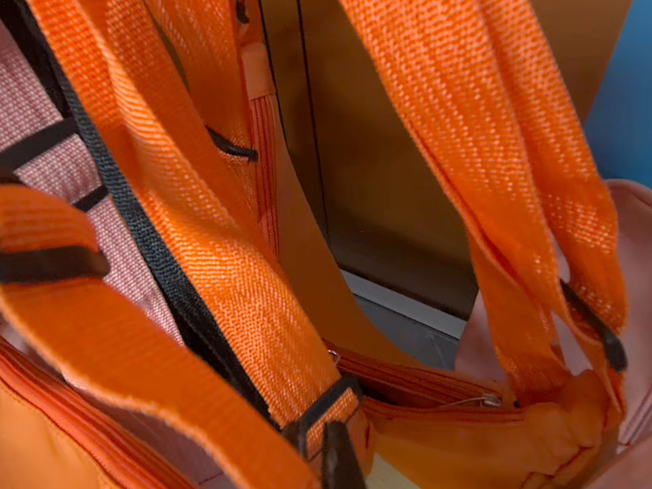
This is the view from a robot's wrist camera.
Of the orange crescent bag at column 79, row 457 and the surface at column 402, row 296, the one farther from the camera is the surface at column 402, row 296.
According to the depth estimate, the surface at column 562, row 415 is 7 inches from the camera.
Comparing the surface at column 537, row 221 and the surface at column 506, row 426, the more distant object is the surface at column 506, row 426.
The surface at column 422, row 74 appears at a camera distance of 4 inches.
